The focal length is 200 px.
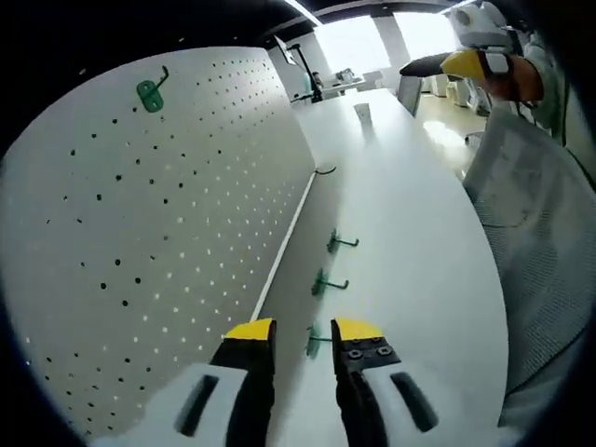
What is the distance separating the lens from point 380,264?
0.845 feet

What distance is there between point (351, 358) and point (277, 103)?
442 millimetres

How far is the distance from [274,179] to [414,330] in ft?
1.036

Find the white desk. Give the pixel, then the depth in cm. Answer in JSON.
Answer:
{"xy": [419, 251], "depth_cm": 24.3}

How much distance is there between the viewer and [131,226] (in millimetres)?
125

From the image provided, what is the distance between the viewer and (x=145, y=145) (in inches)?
5.23

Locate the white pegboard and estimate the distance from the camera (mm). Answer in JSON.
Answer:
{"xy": [168, 233], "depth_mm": 161}

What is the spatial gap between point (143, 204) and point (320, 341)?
0.798 ft

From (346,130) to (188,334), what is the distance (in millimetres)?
801

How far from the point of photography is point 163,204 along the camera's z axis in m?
0.156

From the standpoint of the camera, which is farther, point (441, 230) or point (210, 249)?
point (441, 230)

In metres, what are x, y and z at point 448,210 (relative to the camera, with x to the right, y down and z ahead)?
(0.250, -0.027, 0.266)

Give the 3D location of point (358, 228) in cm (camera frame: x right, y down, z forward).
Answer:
(9.5, 0.3, 32.3)

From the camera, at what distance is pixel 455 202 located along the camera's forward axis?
26.9 centimetres

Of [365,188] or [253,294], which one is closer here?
[253,294]

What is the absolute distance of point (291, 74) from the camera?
3.763 m

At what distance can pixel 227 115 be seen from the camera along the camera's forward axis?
0.234 m

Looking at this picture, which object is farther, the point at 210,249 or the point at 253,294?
the point at 253,294

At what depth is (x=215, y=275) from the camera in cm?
21.2
